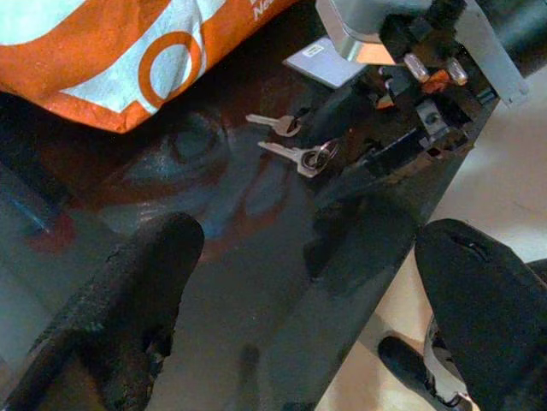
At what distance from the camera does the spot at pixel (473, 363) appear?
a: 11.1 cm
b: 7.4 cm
b
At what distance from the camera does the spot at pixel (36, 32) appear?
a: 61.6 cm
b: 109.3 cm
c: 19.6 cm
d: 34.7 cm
c
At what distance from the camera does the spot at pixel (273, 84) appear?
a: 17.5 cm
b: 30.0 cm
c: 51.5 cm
b
